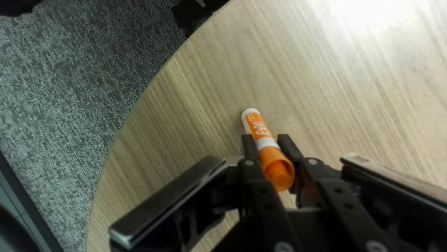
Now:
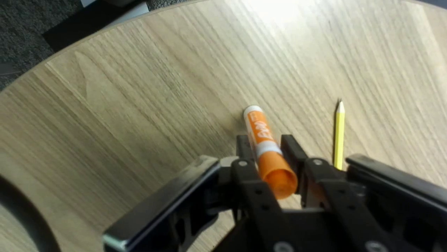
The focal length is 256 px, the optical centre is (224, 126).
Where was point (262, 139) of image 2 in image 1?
moved
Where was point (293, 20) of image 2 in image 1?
out of view
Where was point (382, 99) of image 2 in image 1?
out of view
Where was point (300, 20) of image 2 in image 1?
out of view
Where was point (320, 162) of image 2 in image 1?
on the gripper
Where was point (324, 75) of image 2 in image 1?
out of view
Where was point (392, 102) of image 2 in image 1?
out of view
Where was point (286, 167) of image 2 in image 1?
moved
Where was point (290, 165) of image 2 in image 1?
on the gripper
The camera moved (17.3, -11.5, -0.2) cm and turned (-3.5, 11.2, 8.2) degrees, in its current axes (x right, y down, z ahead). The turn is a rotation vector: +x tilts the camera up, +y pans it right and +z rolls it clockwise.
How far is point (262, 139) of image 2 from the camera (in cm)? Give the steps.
In image 1: it moved, so can't triangulate
Estimated depth ~ 16.9 cm
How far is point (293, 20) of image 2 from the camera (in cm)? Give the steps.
In image 1: out of view, so can't triangulate
Estimated depth ~ 21.9 cm
